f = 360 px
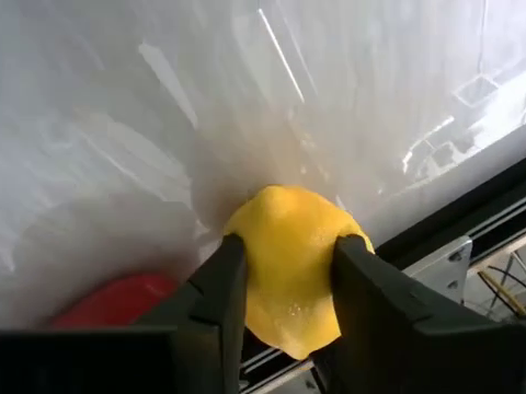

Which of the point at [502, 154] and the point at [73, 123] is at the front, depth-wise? the point at [73, 123]
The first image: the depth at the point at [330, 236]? around 4.0 in
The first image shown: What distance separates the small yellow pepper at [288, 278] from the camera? around 3.9 in
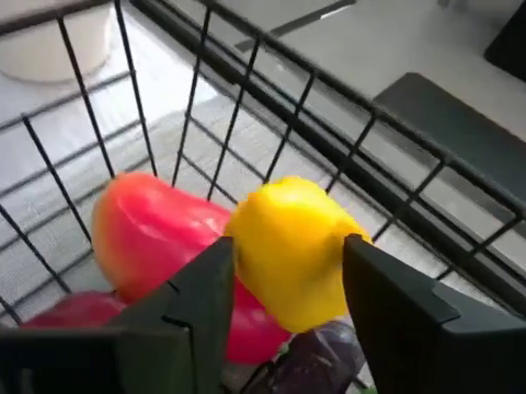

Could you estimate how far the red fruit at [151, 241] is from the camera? around 5.8 in
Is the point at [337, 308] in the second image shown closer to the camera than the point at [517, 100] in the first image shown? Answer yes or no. yes
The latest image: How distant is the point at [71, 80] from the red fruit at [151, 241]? around 7.7 in
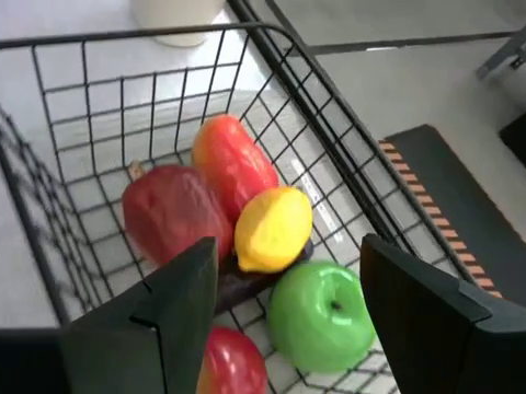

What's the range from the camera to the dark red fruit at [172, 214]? around 9.5 in
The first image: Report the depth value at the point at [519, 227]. around 7.9 in
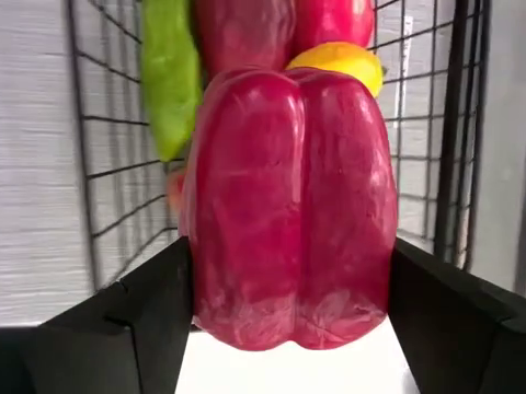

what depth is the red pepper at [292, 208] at around 3.4 in
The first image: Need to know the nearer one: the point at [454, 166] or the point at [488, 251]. the point at [454, 166]
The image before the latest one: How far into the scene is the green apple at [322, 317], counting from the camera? around 9.3 in
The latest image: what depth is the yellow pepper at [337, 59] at around 9.1 in
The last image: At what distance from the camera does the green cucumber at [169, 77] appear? around 9.1 in
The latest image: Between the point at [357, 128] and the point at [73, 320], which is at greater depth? the point at [357, 128]
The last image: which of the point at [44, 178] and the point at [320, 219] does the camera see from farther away the point at [44, 178]
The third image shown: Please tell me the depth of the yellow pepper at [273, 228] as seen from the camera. around 9.7 in
